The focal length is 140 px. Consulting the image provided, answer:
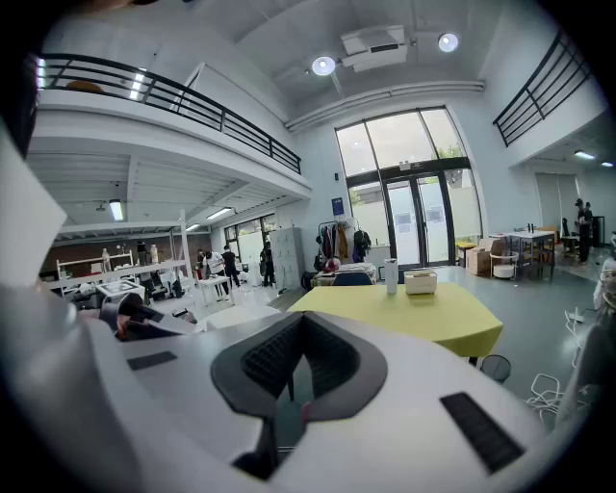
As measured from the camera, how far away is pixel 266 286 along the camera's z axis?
15.530 ft

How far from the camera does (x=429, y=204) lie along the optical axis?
3001mm

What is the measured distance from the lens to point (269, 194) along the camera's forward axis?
13.216 feet

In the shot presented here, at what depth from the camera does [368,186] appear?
12.008 feet

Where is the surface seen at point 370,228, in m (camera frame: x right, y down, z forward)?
(1.662, -0.401, 3.721)

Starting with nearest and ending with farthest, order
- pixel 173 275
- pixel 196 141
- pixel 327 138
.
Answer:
pixel 196 141, pixel 173 275, pixel 327 138

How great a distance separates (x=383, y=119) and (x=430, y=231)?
11.314ft

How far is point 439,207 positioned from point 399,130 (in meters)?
2.386

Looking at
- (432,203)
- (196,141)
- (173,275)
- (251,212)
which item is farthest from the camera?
(251,212)

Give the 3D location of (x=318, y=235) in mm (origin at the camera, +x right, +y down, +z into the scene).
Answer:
(267, -220, 3889)

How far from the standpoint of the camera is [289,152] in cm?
369.4

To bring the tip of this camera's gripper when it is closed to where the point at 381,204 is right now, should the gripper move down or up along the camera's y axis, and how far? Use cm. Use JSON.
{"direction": "up", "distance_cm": 108.7}

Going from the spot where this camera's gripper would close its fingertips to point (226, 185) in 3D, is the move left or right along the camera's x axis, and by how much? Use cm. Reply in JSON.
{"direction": "left", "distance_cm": 180.1}

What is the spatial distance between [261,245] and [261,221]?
34.72 inches

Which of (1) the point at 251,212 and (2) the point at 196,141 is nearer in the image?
(2) the point at 196,141

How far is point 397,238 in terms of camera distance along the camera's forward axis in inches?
135.47

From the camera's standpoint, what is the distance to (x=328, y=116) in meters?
3.366

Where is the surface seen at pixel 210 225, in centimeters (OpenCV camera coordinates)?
(-466.0, -84.8, 614.5)

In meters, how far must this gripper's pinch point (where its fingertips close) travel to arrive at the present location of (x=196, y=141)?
2.389

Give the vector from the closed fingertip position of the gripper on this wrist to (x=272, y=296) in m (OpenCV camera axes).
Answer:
(-0.946, 1.364, 3.629)

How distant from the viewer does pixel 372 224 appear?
12.115ft

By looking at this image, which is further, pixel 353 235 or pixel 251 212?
pixel 251 212

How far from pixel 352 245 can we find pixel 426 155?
317.4 cm

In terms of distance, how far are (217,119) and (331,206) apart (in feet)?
10.612

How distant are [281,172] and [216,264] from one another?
332.1cm

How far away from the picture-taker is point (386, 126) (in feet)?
10.526

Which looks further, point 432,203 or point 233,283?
point 233,283
